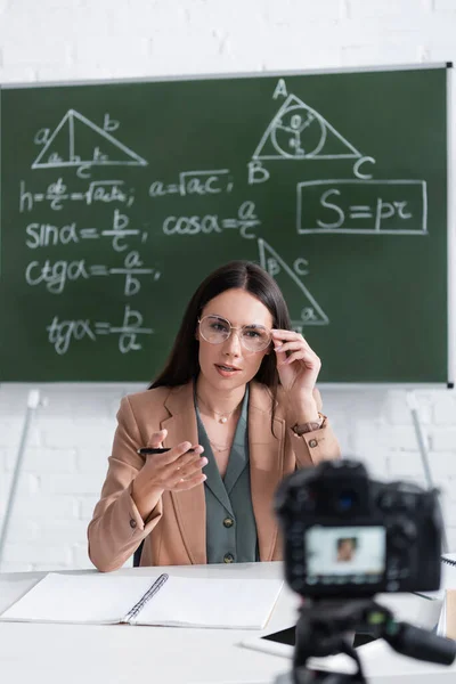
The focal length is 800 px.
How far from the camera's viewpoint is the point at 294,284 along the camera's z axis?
2662 mm

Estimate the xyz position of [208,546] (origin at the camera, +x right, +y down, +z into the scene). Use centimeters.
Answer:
(-4, 45, 177)

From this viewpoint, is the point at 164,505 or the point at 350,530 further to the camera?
the point at 164,505

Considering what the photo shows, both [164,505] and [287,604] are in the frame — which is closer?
[287,604]

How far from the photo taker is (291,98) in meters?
2.67

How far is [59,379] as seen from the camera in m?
2.78

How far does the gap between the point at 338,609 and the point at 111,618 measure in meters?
0.67

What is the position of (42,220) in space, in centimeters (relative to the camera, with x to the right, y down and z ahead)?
(-65, -43, 281)

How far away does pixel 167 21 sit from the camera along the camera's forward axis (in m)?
2.77

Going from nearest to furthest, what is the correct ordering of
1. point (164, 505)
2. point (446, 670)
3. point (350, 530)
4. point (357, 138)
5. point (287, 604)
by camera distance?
point (350, 530) → point (446, 670) → point (287, 604) → point (164, 505) → point (357, 138)

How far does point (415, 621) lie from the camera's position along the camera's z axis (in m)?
1.26

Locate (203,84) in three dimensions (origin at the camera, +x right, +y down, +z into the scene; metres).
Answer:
(-0.08, -0.87, 2.71)

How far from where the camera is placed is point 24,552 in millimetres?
2871

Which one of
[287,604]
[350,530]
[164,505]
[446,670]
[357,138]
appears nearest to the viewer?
[350,530]

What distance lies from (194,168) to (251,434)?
47.4 inches

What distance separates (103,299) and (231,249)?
480mm

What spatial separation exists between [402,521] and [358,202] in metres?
2.07

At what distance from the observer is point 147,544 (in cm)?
182

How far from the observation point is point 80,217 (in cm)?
279

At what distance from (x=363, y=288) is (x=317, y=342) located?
0.23 m

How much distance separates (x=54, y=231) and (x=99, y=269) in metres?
0.21

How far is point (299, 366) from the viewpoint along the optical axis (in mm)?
1938
